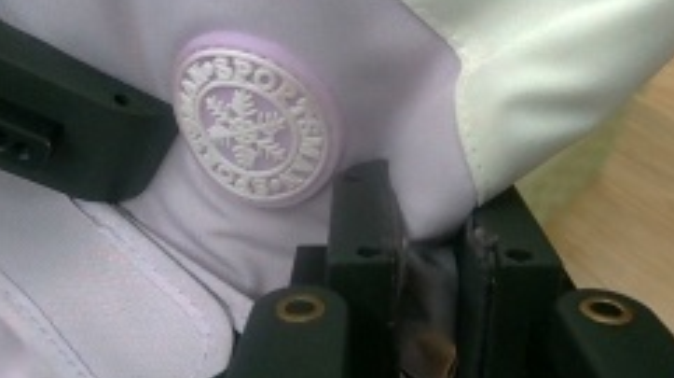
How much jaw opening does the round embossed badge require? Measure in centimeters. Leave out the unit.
2.7
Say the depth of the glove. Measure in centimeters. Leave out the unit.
7.7
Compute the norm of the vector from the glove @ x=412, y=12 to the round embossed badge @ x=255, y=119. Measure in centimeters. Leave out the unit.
2.6
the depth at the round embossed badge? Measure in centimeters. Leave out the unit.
8.5
